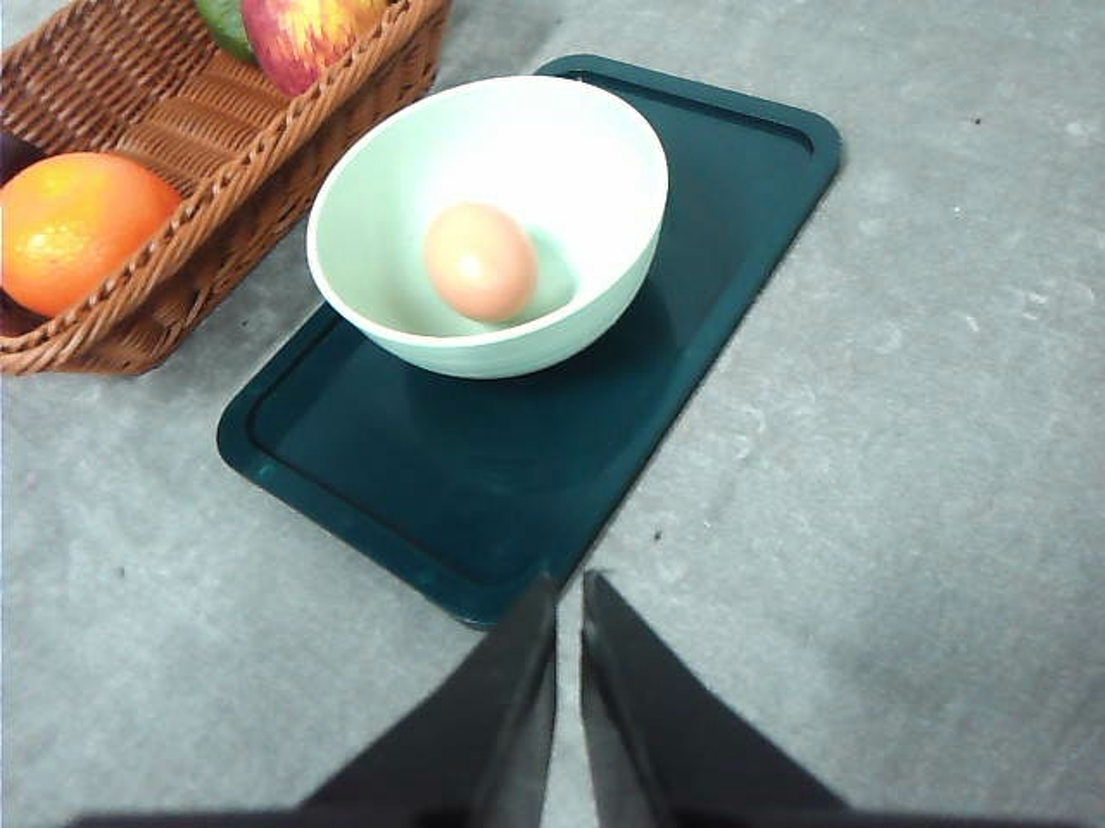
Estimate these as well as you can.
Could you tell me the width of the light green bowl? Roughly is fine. 12 cm
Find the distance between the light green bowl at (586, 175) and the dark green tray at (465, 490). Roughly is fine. 14 cm
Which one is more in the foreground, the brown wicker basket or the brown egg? the brown egg
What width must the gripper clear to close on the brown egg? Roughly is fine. 5 cm
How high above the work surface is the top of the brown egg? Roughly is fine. 5 cm
